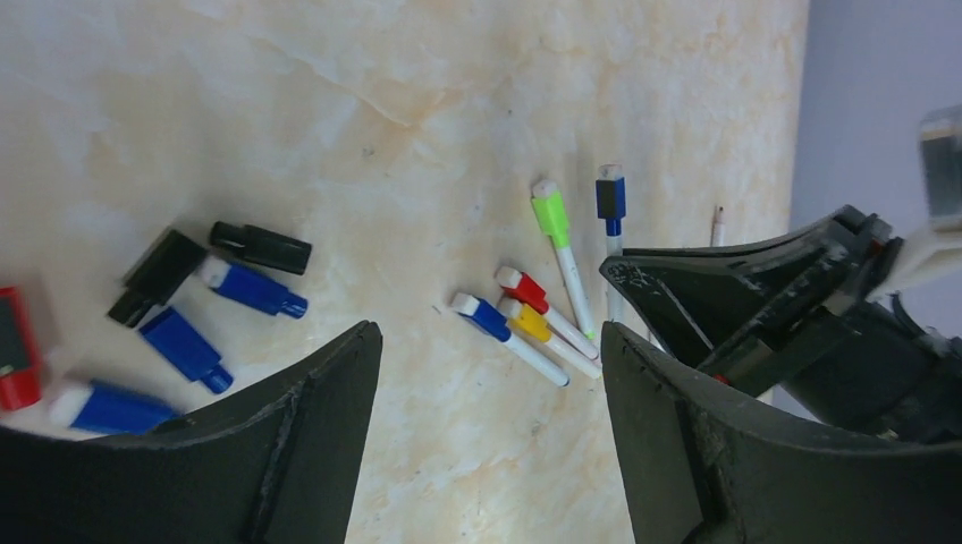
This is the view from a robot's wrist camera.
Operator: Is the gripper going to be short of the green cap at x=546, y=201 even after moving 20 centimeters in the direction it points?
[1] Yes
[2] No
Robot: 2
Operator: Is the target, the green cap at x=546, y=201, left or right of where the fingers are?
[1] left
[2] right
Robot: 2
